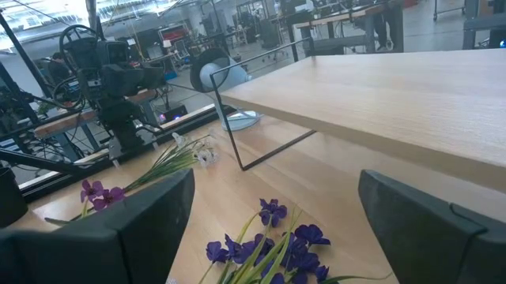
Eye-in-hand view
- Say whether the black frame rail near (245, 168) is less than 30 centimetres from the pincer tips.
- No.
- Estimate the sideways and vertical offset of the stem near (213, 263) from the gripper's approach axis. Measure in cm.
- Left: 5.5 centimetres / down: 17.9 centimetres.
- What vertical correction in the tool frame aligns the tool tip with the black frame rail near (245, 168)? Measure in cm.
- Down: 15.8 centimetres.
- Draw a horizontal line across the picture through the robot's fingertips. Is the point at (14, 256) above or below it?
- Below.
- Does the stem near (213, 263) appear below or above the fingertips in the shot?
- Below.
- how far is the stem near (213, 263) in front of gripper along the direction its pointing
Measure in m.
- 0.126 metres.
